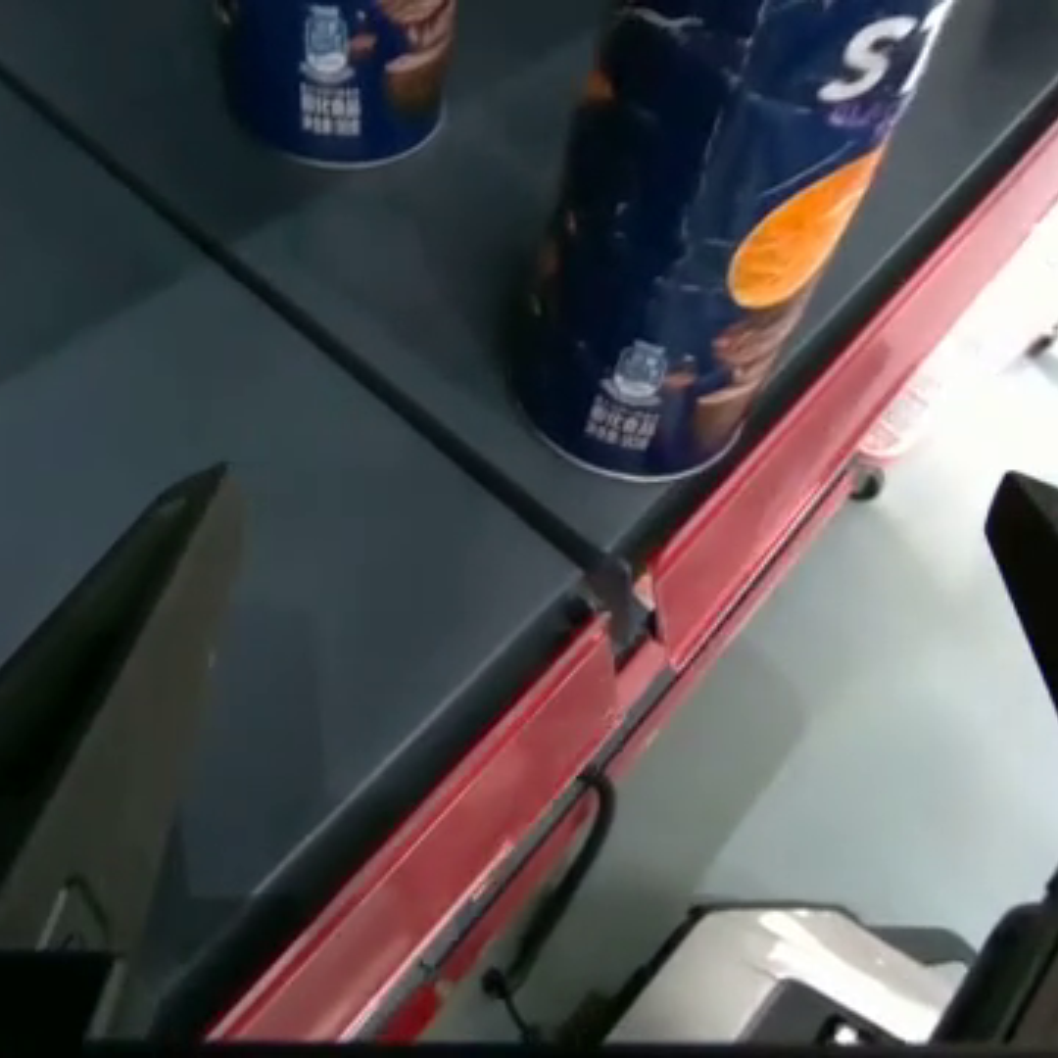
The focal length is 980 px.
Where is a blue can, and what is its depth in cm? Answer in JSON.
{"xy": [745, 89], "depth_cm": 16.5}
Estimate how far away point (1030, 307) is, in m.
1.413
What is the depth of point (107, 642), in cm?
9.5
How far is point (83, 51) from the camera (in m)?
0.298
